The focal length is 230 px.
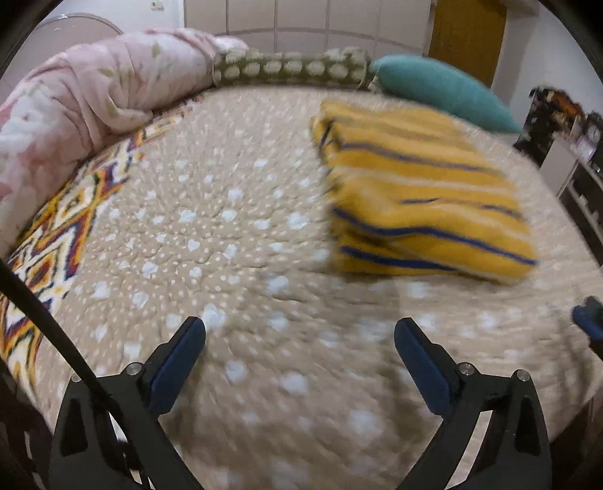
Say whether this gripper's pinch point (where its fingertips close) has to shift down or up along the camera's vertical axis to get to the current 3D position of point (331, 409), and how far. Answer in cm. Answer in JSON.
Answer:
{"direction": "down", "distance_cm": 4.5}

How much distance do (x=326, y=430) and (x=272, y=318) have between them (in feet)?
0.23

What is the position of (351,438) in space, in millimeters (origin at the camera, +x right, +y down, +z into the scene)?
(26, 93, 87)

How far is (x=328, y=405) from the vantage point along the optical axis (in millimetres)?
99

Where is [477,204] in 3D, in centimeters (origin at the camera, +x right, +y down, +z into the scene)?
(14.4, -3.9, 14.5)

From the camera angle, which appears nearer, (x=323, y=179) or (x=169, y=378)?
(x=169, y=378)

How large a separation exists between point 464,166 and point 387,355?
6.92 inches

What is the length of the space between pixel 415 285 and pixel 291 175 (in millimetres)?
154

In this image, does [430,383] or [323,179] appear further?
[323,179]

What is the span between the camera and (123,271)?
0.14 meters

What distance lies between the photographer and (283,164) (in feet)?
0.77

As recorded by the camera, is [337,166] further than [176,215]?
No

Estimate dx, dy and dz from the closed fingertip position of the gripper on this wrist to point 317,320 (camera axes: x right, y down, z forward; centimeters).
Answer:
(1.0, 0.5, 0.2)

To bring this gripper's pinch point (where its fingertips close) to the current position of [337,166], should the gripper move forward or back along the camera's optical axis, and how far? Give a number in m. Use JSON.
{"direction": "forward", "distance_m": 0.028}

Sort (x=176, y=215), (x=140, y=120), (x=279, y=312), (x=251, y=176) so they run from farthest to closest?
1. (x=140, y=120)
2. (x=251, y=176)
3. (x=176, y=215)
4. (x=279, y=312)

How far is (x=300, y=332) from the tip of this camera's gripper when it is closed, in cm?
1.1

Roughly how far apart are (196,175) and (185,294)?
144mm

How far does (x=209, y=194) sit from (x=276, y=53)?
50.7cm

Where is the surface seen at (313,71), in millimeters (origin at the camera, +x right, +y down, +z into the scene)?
(33, -429, 424)

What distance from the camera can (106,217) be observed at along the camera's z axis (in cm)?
17.8

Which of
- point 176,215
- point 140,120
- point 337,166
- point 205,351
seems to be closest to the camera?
point 205,351

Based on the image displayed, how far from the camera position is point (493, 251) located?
12.8 centimetres

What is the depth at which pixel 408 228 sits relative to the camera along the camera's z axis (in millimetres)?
123

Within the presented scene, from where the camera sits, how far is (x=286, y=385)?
105 mm

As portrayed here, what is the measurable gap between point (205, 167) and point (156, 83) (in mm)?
348

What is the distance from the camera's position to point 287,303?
0.14m

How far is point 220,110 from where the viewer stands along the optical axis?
358 millimetres
